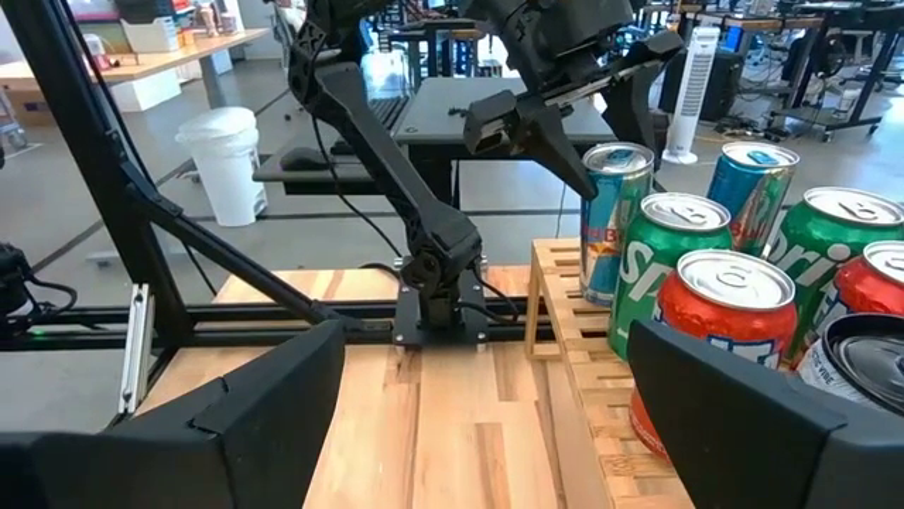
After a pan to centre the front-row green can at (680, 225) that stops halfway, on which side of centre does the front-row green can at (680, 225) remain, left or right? right
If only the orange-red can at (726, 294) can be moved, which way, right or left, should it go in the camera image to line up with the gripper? left
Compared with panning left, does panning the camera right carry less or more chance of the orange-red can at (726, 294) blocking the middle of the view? more
